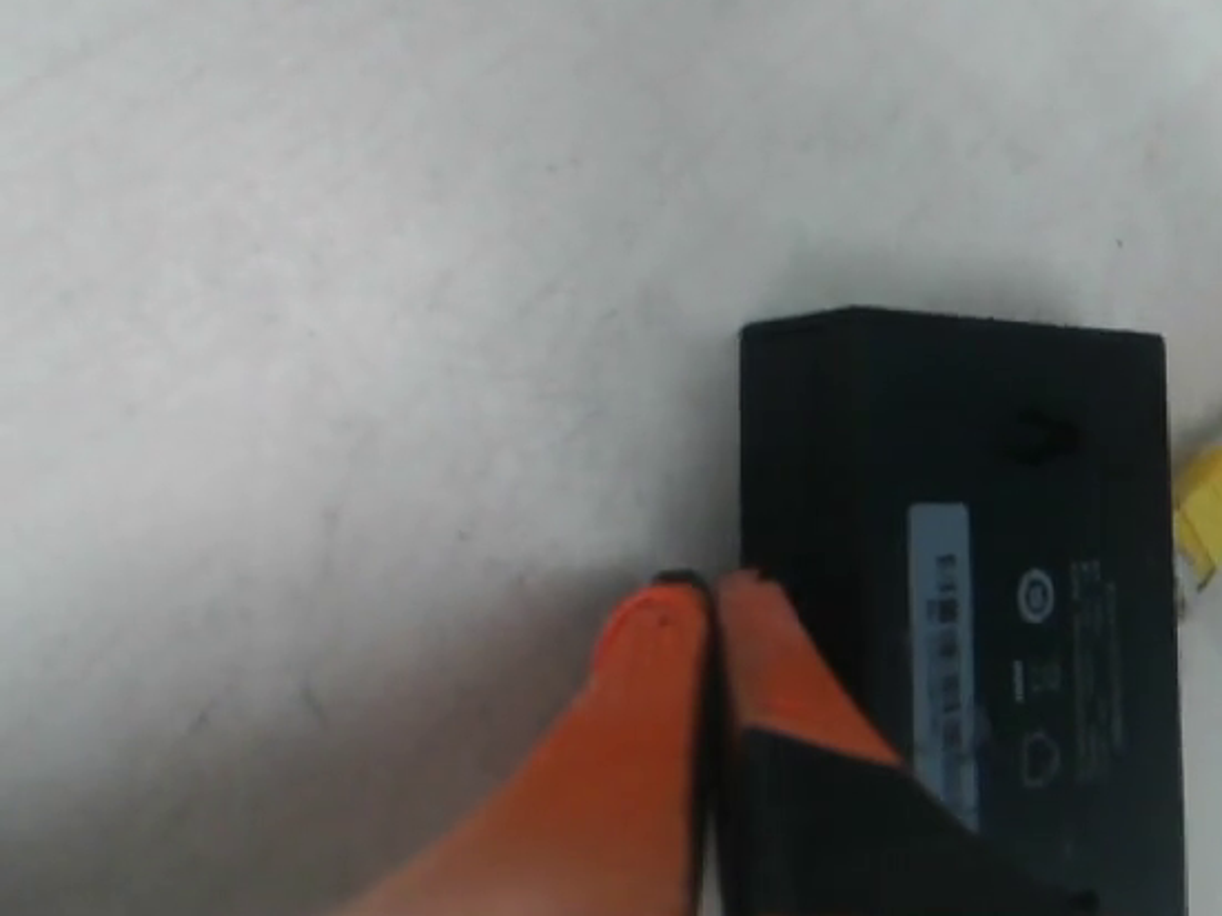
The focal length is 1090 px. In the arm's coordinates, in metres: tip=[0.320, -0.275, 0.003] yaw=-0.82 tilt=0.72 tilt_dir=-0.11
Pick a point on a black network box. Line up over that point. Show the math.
Black network box: pixel (979, 546)
Spot straight below the gripper: (722, 652)
Gap right in the picture ≈ 0.018 m
Gap up in the picture ≈ 0.012 m
Picture right, in the arm's axes = (cos(yaw), sin(yaw)) = (cos(-0.82), sin(-0.82)) = (0.682, -0.731)
Picture up, in the arm's axes = (-sin(yaw), cos(yaw)) = (0.731, 0.682)
Move = gap right × picture right + gap up × picture up = 0.018 × (0.682, -0.731) + 0.012 × (0.731, 0.682) = (0.021, -0.005) m
Target = tip + move = (0.320, -0.275) + (0.021, -0.005) = (0.341, -0.280) m
Length of the move = √(0.021² + (-0.005)²) = 0.022 m
Lined up before moving (within 0.02 m)? 0.022 ≥ 0.02, so no
